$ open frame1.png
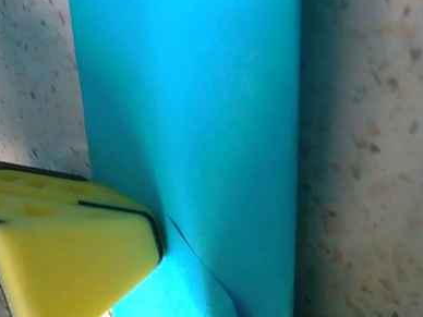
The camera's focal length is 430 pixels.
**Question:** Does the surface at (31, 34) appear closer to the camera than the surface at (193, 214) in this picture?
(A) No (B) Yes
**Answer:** (A)

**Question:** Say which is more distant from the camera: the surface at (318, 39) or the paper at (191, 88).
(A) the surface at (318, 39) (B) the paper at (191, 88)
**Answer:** (B)

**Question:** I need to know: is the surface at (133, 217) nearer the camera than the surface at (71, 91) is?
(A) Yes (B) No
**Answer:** (A)

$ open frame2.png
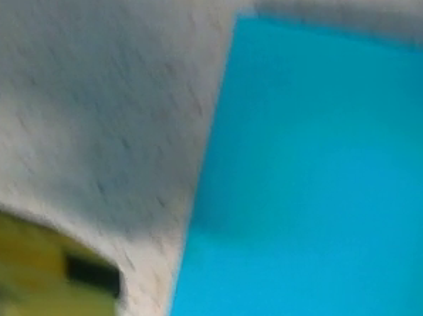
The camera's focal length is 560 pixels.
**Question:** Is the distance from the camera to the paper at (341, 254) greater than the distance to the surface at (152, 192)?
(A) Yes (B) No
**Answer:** (B)

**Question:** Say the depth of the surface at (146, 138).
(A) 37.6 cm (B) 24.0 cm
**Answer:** (B)

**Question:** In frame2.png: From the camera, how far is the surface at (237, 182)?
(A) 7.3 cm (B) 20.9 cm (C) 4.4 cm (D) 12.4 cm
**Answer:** (B)

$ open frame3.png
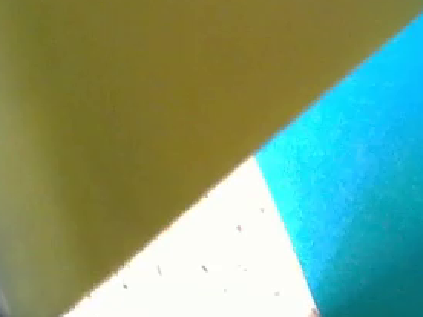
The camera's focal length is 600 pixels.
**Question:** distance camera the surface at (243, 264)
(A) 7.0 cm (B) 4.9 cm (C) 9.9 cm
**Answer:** (C)

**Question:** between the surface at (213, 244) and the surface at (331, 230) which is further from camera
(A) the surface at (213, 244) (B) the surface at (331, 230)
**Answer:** (A)

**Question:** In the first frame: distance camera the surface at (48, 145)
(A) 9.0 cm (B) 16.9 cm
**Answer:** (B)

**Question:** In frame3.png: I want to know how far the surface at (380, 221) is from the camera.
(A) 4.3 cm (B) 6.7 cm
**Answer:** (B)

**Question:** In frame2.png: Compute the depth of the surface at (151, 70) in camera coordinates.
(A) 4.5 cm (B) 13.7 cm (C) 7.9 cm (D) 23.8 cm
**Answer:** (D)

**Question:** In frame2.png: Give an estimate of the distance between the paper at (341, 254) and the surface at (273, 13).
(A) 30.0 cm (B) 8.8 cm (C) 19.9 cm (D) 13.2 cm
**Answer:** (B)

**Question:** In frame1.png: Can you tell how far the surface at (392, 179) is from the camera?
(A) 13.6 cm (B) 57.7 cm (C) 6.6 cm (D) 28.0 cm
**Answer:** (C)

